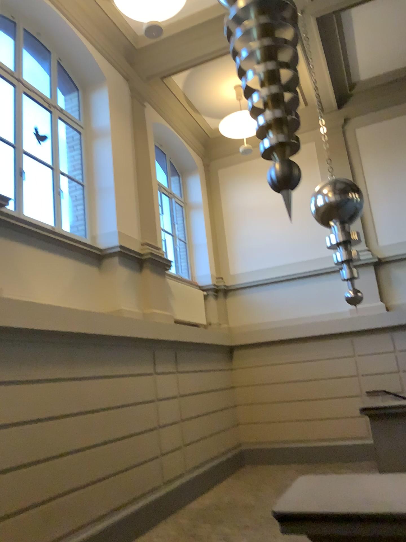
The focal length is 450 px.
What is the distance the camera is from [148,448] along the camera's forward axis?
4.87 meters

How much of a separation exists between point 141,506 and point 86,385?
148 cm

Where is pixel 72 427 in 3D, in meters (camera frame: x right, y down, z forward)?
(-1.12, 1.39, 3.87)

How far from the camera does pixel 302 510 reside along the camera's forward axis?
150 centimetres

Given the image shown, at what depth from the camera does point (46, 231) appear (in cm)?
461

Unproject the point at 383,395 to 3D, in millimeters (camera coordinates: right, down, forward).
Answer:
(1872, 1354, 4672)

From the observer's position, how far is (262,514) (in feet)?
14.5

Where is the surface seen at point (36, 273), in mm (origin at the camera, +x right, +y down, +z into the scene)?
(-1631, 78, 4426)

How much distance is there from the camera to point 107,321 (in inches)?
178

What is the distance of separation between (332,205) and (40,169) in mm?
3230

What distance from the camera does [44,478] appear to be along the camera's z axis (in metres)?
3.48

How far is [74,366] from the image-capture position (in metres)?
4.04

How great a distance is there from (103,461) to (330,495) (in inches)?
124

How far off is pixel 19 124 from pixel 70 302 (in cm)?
191

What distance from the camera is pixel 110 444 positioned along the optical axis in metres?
4.31

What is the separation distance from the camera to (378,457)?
460 centimetres
